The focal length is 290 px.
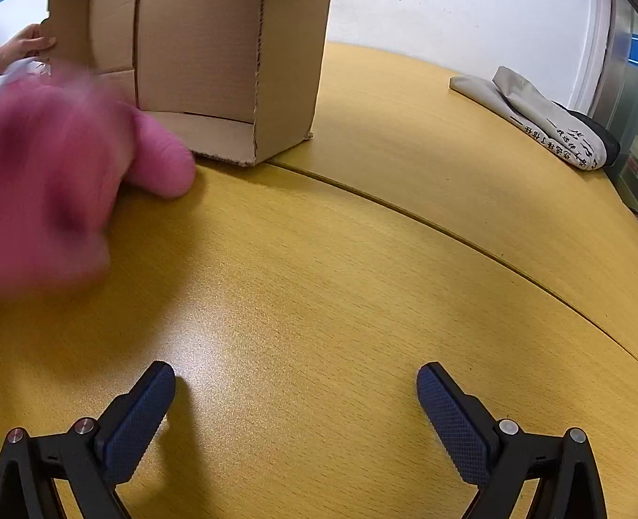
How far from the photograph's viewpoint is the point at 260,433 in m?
0.10

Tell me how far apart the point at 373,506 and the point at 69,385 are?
150mm

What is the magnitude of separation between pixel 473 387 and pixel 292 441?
85 mm

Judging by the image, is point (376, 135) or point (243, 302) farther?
point (376, 135)

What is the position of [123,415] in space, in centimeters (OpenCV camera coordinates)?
(-5.7, 4.5, 6.2)

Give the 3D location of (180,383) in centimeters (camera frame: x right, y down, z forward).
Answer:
(-5.9, 5.3, 10.7)

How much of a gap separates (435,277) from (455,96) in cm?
44.5

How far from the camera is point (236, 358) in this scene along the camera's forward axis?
0.12 m

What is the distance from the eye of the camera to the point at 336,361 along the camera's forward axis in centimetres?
11.9

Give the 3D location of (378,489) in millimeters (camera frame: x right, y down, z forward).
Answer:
(25, 86, 84)

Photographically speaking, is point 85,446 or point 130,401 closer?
point 85,446

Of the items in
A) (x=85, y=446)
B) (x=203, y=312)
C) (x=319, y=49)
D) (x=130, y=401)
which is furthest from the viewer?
(x=319, y=49)

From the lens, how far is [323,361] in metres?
0.12

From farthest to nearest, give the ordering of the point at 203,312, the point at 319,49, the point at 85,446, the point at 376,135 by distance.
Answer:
1. the point at 376,135
2. the point at 319,49
3. the point at 203,312
4. the point at 85,446

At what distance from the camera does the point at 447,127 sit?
0.990 feet

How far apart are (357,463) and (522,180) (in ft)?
0.98

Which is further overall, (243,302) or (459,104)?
(459,104)

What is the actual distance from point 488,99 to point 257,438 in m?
0.58

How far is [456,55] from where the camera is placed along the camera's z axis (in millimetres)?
633

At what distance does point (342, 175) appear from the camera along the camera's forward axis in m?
0.21

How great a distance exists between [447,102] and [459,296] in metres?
0.39

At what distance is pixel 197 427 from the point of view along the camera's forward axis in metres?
0.10

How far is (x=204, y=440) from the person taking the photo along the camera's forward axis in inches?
3.64
